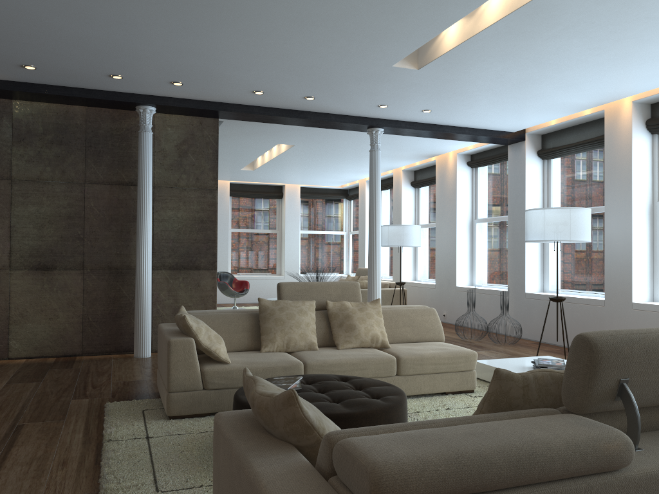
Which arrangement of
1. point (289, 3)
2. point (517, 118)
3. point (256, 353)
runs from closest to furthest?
1. point (289, 3)
2. point (256, 353)
3. point (517, 118)

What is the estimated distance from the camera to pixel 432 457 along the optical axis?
1377 millimetres

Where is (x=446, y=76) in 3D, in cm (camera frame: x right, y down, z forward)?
(118, -172, 573)

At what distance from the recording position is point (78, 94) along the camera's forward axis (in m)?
6.22

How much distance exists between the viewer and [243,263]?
14464mm

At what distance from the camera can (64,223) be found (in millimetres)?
6551

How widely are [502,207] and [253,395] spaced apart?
820 centimetres

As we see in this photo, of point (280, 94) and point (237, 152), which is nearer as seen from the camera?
point (280, 94)

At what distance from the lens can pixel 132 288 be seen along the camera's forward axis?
22.3 ft

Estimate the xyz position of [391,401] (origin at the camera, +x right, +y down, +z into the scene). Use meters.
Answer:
(0.35, 0.88, 3.24)

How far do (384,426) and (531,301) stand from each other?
279 inches

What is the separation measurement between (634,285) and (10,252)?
279 inches

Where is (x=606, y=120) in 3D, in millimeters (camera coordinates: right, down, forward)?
(3373, -1539, 6948)

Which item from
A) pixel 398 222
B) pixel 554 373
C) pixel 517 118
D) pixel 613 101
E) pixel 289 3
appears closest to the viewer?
pixel 554 373

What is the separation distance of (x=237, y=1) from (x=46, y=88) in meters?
3.12

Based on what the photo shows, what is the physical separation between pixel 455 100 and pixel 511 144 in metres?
2.41

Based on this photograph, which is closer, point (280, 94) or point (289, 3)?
point (289, 3)

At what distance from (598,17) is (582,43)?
1.73 ft

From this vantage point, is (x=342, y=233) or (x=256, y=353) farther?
(x=342, y=233)

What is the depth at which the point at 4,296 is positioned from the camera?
20.8ft

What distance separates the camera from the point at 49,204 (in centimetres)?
650

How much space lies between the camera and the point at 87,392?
4877 millimetres

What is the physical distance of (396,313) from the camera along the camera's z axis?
5.31 meters
